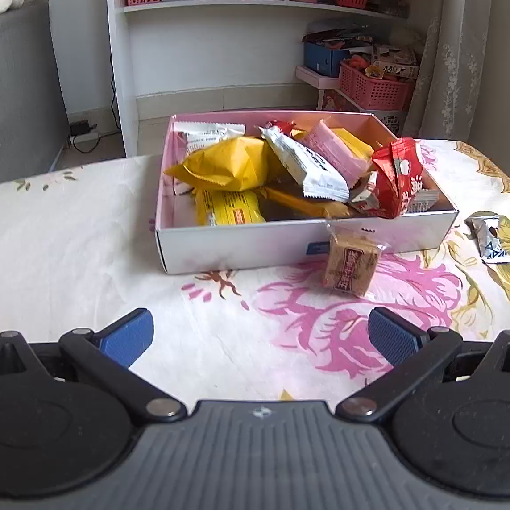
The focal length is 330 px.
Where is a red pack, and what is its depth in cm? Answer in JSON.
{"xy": [397, 180], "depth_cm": 20.5}
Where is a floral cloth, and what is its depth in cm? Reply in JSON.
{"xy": [85, 265], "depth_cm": 24.5}
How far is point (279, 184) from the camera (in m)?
0.283
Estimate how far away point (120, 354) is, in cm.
10.6
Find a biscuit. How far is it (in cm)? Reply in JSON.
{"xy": [350, 263], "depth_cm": 22.4}
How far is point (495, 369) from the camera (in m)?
0.063
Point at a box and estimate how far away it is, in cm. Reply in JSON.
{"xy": [246, 242], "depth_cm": 23.3}
